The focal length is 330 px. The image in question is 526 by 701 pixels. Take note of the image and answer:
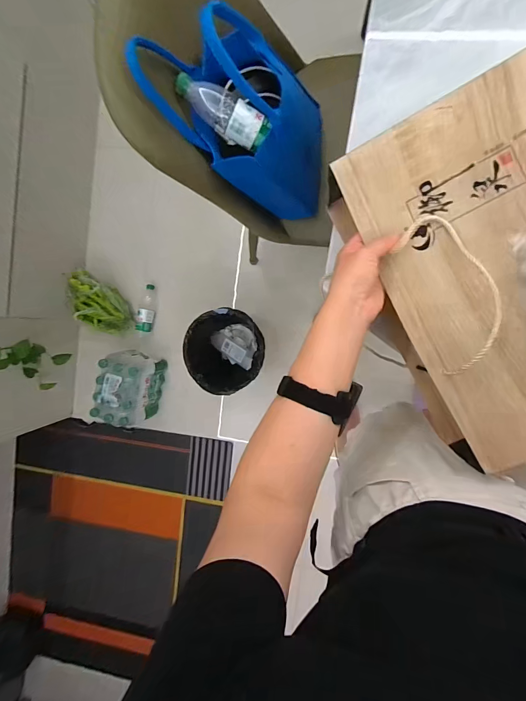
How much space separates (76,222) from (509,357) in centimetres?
155.6

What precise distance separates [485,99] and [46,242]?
4.548ft

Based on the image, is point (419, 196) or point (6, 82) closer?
point (419, 196)

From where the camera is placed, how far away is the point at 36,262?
119.8cm

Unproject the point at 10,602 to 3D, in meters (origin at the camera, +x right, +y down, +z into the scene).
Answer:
(-0.979, 0.977, 1.272)

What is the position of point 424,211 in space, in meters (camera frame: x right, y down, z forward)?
(0.188, -0.163, 0.382)

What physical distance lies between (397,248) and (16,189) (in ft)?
4.235

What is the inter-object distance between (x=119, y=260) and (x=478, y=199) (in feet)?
4.193

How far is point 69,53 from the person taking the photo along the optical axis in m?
1.217

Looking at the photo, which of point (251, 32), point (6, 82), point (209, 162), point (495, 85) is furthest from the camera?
point (6, 82)

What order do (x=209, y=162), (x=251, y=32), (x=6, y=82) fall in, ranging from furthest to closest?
(x=6, y=82), (x=209, y=162), (x=251, y=32)

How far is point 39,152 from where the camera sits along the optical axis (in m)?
1.181

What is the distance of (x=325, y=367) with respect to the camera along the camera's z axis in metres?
0.344

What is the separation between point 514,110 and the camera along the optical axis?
0.354 m

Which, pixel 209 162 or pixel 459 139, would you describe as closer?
pixel 459 139

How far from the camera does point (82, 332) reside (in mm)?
1279

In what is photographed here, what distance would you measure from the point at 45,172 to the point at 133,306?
57.4 cm

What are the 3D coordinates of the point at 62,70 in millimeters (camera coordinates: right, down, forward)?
(-744, -1040, 1217)

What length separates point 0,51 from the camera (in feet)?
3.437

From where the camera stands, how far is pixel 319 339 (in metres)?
0.349

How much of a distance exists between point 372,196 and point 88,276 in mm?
1159

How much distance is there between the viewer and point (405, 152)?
366mm

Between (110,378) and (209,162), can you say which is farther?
(110,378)
